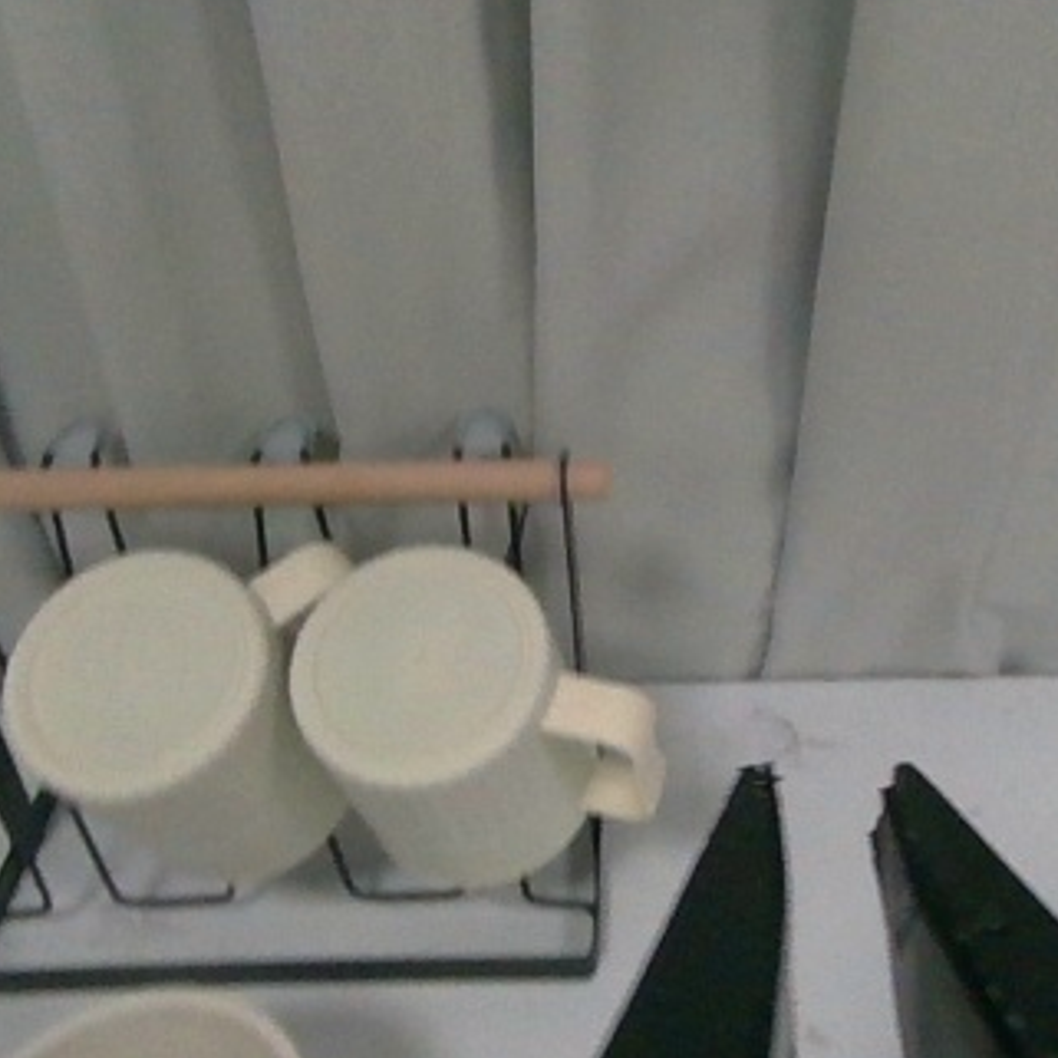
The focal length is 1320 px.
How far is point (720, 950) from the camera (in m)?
0.08
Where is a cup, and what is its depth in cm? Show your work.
Position in the image: (472, 753)
Opposite edges: (370, 825), (552, 644)
Size in the image = √((552 − 370)² + (825 − 644)²) = 257 px
Physical size ≈ 7.6 cm
Distance from the camera = focal length × physical size / size in the image = 1320 × 7.6 / 257 = 39.0 cm
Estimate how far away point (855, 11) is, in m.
0.38
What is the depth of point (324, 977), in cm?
46.3
